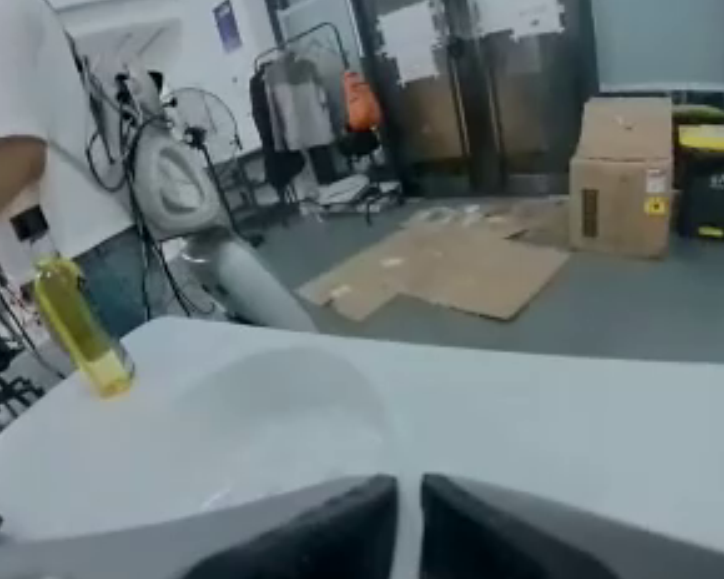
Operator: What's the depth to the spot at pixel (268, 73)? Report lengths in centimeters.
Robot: Roughly 280.2 cm.
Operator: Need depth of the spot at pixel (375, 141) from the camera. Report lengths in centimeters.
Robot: Roughly 287.4 cm.
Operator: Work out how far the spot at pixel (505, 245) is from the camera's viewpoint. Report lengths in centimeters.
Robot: Roughly 199.8 cm.
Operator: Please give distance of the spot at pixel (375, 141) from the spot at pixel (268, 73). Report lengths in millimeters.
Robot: Roughly 1042 mm.
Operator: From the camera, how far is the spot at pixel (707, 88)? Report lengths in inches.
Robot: Roughly 59.5 in.
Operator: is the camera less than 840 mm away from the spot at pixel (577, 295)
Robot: No.
